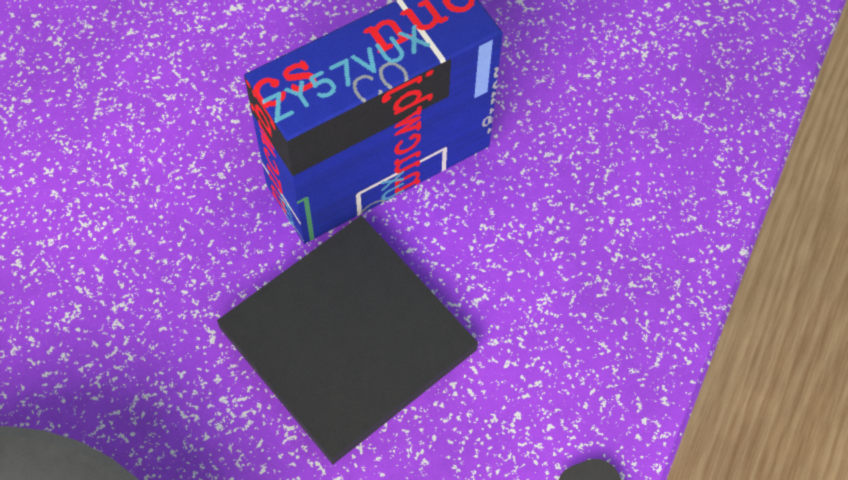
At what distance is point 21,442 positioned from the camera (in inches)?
15.35

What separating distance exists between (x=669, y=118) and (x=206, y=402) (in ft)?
0.672

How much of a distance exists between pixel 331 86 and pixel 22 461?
0.152 meters

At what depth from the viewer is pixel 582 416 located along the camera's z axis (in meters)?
0.435

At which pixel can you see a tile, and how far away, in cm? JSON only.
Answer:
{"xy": [347, 338], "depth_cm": 43.9}

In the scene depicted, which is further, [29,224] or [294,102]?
[29,224]

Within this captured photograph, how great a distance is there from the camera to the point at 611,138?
484mm

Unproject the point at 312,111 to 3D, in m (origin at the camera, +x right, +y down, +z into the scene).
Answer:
(-0.035, -0.040, 0.399)

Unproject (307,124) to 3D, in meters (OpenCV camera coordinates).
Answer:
(-0.036, -0.036, 0.397)

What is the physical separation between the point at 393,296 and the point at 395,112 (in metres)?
0.068

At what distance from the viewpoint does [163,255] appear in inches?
18.12

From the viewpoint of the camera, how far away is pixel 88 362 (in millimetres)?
442

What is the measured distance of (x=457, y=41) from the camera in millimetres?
412

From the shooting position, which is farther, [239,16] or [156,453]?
[239,16]

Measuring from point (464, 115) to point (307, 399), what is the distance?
4.46 inches

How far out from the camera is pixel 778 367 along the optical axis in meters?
1.098

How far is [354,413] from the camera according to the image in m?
0.427
